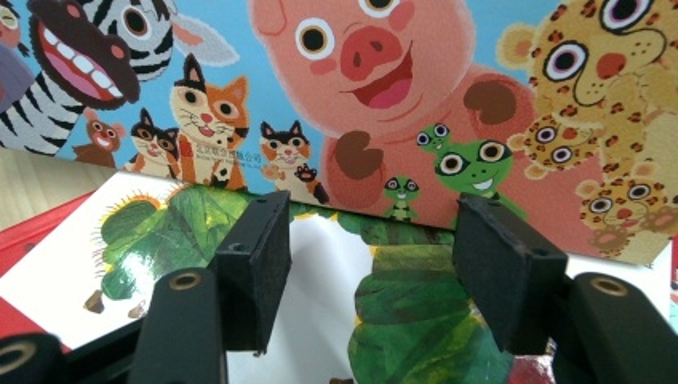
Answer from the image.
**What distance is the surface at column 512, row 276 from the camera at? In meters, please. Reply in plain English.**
The distance between the lens and the surface at column 512, row 276 is 0.065 m.

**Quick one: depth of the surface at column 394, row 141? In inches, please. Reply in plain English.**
From the lens, the surface at column 394, row 141 is about 3.3 in away.

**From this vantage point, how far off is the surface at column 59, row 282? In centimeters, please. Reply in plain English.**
The distance between the lens and the surface at column 59, row 282 is 10.4 cm.

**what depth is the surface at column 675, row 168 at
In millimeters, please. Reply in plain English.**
The surface at column 675, row 168 is at a depth of 86 mm.

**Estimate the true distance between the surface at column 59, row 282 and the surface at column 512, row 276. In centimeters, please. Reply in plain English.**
distance from the surface at column 59, row 282 to the surface at column 512, row 276 is roughly 12.4 cm

